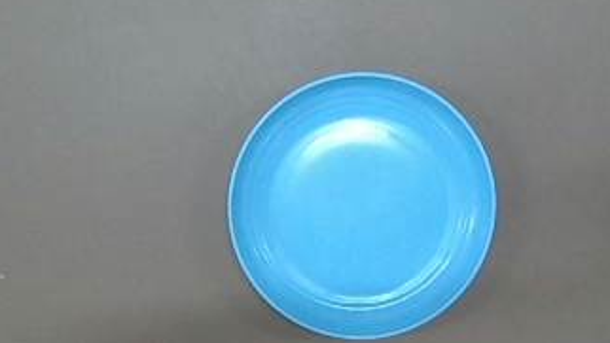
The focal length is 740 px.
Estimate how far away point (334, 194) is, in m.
0.556
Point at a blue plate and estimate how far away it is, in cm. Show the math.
Position in the image: (360, 203)
Endpoints: (228, 205), (497, 205)
Span in pixels = 497 - 228 = 269 px
Actual span ≈ 19.8 cm
Depth = focal length × actual span / span in pixels = 740 × 19.8 / 269 = 54.5 cm
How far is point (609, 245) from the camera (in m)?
0.570
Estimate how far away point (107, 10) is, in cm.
54.5
